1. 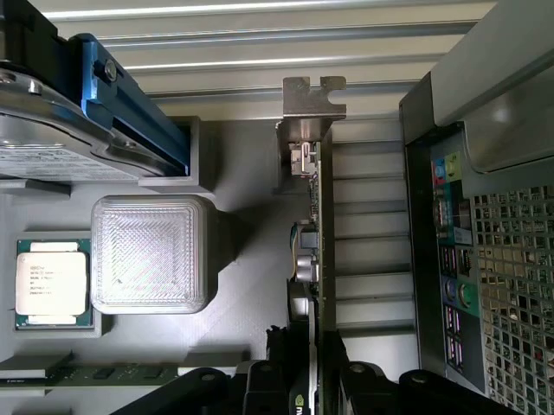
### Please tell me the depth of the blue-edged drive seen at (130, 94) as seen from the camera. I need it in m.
0.116 m

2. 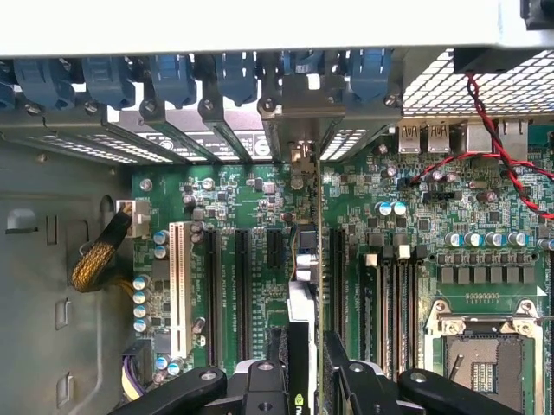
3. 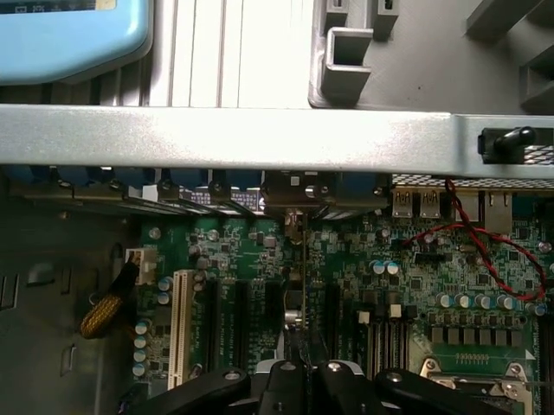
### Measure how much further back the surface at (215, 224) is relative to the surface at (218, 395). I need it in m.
0.147 m

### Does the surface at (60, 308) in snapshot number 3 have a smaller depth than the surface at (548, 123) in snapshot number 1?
no

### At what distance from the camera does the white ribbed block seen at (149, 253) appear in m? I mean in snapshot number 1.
0.079 m

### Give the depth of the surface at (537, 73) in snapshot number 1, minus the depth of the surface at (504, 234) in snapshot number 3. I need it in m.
-0.097 m

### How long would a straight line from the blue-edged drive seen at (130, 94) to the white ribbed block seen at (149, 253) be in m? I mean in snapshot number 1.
0.065 m

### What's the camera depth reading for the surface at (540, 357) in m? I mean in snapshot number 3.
0.226 m

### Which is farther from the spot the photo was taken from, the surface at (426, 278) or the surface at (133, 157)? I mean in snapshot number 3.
the surface at (426, 278)

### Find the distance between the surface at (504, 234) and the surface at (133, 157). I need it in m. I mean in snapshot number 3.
0.215 m

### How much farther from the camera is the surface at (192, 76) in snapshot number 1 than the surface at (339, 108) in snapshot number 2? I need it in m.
0.116 m

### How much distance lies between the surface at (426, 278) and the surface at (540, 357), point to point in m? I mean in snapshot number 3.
0.091 m

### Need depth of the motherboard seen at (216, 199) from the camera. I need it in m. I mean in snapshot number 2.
0.225 m

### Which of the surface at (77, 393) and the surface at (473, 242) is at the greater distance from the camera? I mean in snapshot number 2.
the surface at (473, 242)

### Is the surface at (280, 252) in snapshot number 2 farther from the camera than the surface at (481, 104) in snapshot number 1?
yes

